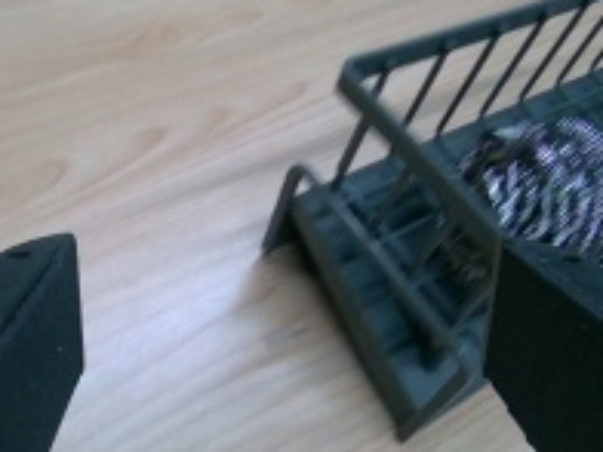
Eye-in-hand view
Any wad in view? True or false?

True.

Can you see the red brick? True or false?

False.

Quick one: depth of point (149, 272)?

26 cm, roughly.

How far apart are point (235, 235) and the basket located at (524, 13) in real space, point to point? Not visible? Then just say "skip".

Around 14 cm, point to point.

